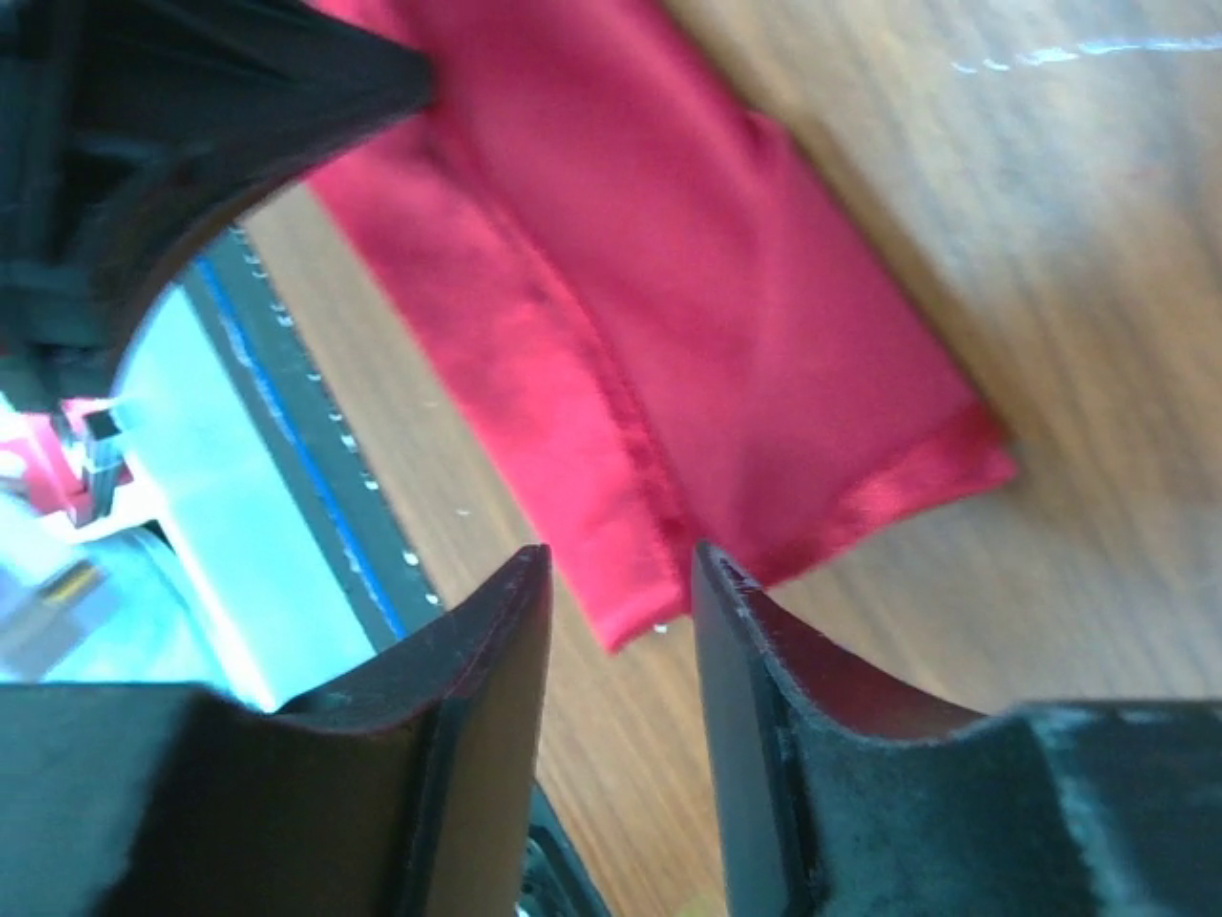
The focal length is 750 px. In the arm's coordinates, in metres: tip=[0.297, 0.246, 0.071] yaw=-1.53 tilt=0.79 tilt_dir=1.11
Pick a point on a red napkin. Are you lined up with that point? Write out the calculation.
Red napkin: at (680, 352)
Where the gripper would land, going straight down: (766, 461)
Offset right in the picture ≈ -0.030 m
Offset up in the picture ≈ 0.019 m
Picture right, in the arm's axes = (cos(yaw), sin(yaw)) = (cos(-1.53), sin(-1.53)) = (0.041, -0.999)
Picture up, in the arm's axes = (-sin(yaw), cos(yaw)) = (0.999, 0.041)
Move = offset right × picture right + offset up × picture up = -0.030 × (0.041, -0.999) + 0.019 × (0.999, 0.041) = (0.018, 0.031) m
Target = tip + move = (0.297, 0.246) + (0.018, 0.031) = (0.315, 0.277) m
Distance to move = √(0.018² + 0.031²) = 0.036 m
Lined up (within 0.02 m)? 0.036 ≥ 0.02, so no
